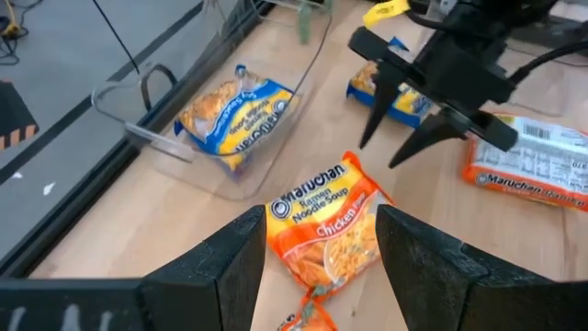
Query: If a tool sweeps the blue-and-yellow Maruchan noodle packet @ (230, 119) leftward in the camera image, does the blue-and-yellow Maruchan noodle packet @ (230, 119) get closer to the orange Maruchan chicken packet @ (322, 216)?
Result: no
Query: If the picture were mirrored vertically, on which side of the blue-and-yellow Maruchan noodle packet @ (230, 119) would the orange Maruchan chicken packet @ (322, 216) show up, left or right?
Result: right
